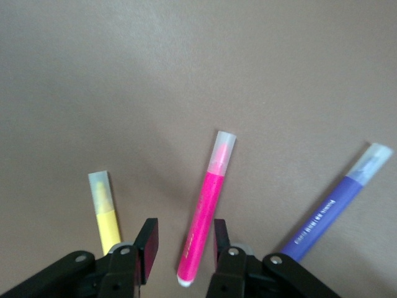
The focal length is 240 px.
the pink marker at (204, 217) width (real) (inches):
0.6
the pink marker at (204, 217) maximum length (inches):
5.2
